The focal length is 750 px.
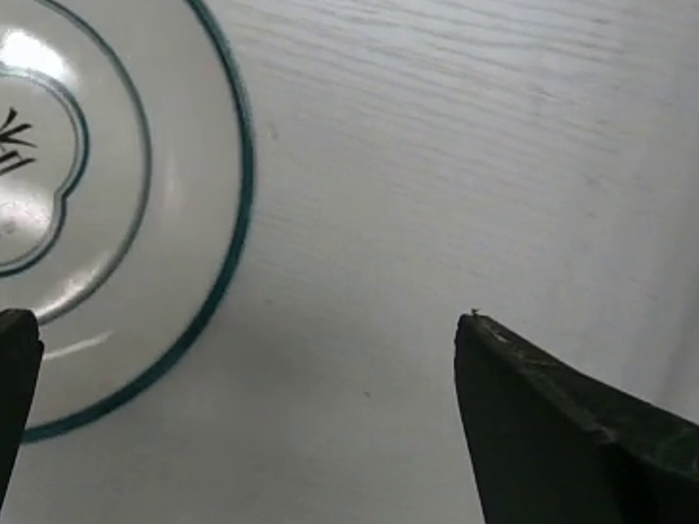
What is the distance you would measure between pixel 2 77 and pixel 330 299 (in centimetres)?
13.6

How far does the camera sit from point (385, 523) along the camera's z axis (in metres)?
0.280

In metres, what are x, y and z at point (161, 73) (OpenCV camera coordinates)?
(-0.064, -0.064, 0.248)

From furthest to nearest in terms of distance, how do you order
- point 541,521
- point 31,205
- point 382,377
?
1. point 382,377
2. point 31,205
3. point 541,521

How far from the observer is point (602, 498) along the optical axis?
8.7 cm

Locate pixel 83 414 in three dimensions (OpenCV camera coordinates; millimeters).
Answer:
(-96, 55, 264)

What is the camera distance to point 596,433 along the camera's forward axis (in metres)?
0.089

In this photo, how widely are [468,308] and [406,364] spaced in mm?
29

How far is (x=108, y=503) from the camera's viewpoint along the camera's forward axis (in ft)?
0.886

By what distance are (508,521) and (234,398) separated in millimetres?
162

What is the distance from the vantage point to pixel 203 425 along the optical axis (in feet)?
0.882

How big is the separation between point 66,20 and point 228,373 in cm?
13.5

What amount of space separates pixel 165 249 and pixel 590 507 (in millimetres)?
194

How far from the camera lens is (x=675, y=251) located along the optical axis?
10.79 inches

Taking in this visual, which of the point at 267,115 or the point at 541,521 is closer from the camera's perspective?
the point at 541,521

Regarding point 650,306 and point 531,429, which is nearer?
point 531,429

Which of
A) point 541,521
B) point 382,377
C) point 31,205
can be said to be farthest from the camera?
point 382,377

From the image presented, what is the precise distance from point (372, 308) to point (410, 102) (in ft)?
0.238

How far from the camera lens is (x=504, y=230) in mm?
267

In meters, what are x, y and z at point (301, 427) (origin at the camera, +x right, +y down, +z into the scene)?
(-0.018, 0.060, 0.272)

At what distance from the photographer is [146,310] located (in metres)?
0.260

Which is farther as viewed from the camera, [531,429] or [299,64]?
[299,64]

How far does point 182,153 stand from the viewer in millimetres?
253
